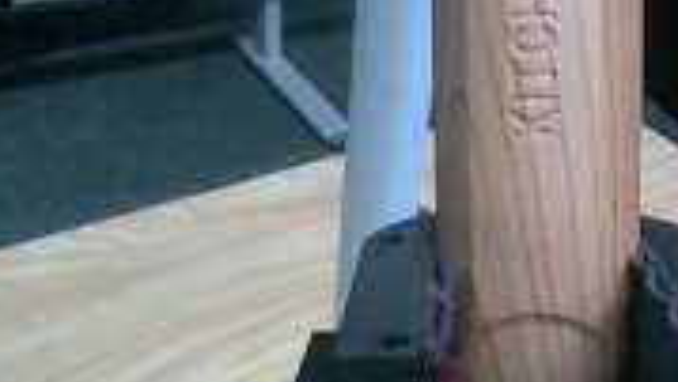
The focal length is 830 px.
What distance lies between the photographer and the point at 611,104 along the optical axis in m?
0.092

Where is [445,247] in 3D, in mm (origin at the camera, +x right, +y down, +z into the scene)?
(13, 7, 97)

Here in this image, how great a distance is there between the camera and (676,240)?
0.322 ft

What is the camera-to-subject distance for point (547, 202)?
0.299ft

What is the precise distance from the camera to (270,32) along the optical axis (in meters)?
1.813

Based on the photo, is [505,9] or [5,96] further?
[5,96]

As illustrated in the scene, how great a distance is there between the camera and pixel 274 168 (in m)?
1.573

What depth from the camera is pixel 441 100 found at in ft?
0.323

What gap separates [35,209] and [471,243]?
1.444 metres

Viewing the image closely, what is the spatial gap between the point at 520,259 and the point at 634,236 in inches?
0.60

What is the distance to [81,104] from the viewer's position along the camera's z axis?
1.725 m

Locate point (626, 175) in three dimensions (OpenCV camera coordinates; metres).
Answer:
(0.034, -0.002, 0.094)

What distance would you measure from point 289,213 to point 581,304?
42.1 centimetres

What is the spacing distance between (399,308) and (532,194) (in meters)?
0.021

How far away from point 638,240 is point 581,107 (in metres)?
0.019

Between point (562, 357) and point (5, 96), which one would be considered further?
point (5, 96)

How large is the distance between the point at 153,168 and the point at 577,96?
1.506 m

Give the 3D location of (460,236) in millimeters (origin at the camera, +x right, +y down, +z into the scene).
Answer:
(14, 5, 95)

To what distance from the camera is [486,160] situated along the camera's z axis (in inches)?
3.67

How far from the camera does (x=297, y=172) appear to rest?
54.4cm
